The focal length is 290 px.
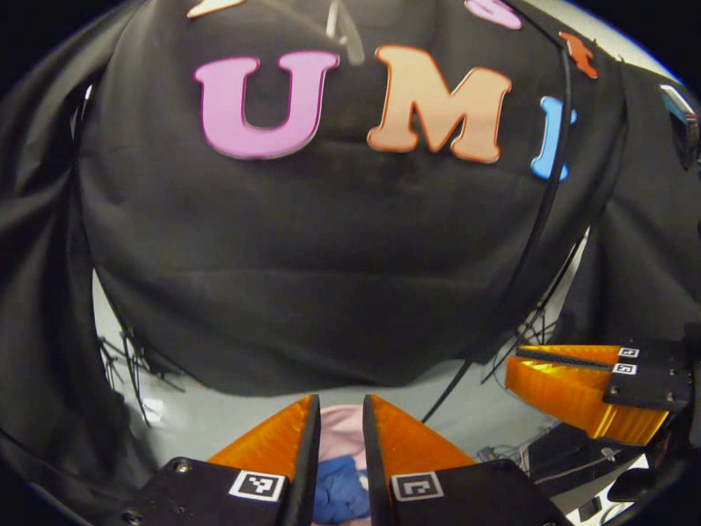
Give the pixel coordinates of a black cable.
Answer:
(547, 202)

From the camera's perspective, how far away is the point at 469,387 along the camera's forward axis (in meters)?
1.058

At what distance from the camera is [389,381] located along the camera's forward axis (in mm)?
940

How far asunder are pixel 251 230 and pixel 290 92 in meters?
0.351

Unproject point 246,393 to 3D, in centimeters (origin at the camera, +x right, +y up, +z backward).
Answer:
(-41.0, -57.4, -93.9)

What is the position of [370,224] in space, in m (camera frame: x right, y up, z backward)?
(0.046, 0.100, -0.639)

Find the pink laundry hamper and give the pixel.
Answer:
[339, 431]

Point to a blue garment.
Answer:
(339,487)

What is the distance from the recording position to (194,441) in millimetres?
734

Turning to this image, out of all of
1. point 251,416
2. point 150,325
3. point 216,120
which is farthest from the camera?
point 251,416

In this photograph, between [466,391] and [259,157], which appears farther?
[466,391]

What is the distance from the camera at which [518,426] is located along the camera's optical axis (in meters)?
0.887

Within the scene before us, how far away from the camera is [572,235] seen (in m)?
0.624

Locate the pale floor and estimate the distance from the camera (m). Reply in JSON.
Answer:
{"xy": [205, 423], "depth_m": 0.816}

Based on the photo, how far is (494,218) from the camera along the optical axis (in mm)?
682

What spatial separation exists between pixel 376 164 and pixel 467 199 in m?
0.253

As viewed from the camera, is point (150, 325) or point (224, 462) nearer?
point (224, 462)

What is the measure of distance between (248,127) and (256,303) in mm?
490

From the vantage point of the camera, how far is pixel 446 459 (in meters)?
0.071

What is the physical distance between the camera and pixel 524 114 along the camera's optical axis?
526 mm

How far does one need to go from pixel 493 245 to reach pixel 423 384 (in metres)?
0.722
